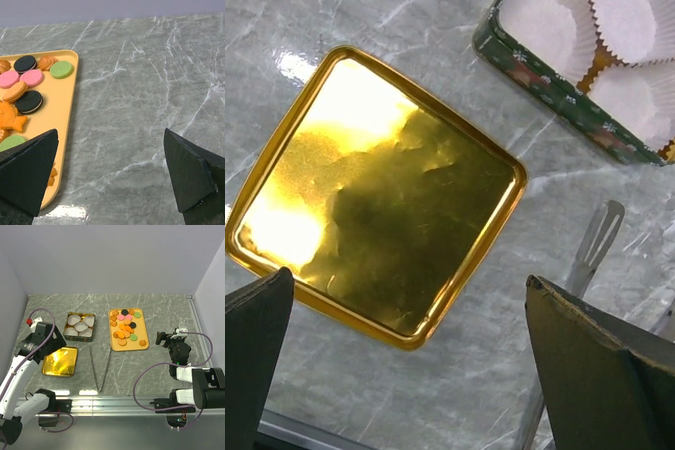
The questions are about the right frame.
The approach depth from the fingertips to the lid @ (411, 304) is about 8.5 cm.
